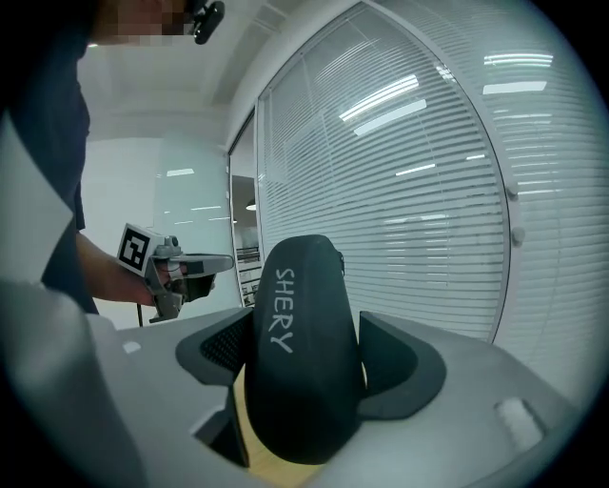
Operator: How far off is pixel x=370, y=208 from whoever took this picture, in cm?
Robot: Close to 42.4 centimetres.
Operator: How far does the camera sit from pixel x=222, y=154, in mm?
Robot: 1529 millimetres, roughly.
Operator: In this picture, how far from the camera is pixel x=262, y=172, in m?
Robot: Roughly 0.901 metres.
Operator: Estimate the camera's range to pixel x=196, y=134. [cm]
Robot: It's 127.9 centimetres away.
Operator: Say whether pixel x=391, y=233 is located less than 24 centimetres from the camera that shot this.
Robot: nope
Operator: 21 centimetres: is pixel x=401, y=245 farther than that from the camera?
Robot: yep
